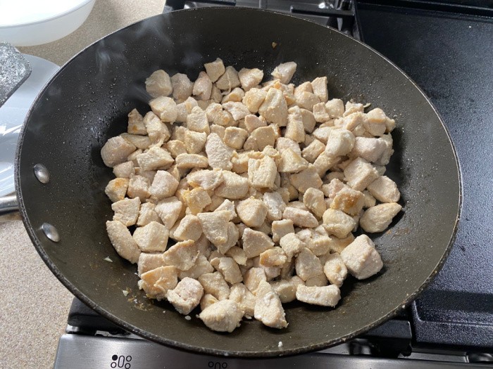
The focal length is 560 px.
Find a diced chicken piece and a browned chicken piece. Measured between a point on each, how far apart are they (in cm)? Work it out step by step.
Diced chicken piece: at (269, 307), depth ≈ 37.5 cm
Browned chicken piece: at (122, 241), depth ≈ 40.8 cm
Gap in the image plane ≈ 11.3 cm
Depth gap = 40.8 - 37.5 = 3.3 cm
Distance = √(gap in the image plane² + depth gap²) = √(11.3² + 3.3²) = 11.8 cm
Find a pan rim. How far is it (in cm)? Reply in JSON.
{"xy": [219, 351], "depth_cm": 32.9}
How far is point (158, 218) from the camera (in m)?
0.435
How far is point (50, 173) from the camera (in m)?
0.399
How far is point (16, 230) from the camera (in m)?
0.454
